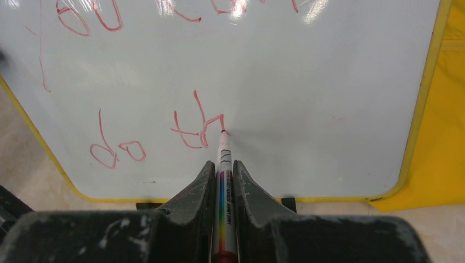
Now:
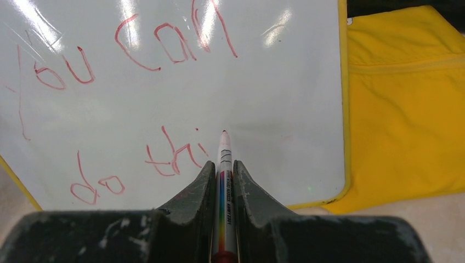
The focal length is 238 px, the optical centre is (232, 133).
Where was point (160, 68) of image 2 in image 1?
[200, 19]
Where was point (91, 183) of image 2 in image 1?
[111, 145]
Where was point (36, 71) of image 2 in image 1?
[58, 11]
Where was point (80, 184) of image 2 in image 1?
[100, 146]
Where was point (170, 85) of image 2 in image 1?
[209, 42]
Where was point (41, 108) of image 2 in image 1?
[63, 57]
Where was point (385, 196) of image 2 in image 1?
[444, 202]
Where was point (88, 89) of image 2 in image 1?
[115, 38]
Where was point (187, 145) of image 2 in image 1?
[221, 116]
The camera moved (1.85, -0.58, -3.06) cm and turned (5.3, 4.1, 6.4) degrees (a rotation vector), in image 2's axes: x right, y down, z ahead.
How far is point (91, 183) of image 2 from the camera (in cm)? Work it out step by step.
Match in image 1: (111, 145)
Lens distortion: small
Without the rotation = (111, 145) rotated by (-5.3, -4.1, -6.4) degrees = (91, 183)
Shift in x = 91 − 91 = 0 px, too small to triangulate
Depth ≈ 25.4 cm
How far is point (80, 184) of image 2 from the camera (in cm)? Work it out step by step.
Match in image 1: (100, 146)
Lens distortion: small
Without the rotation = (100, 146) rotated by (-5.3, -4.1, -6.4) degrees = (79, 186)
Shift in y = 186 − 184 = 2 px, too small to triangulate
Depth ≈ 25.6 cm
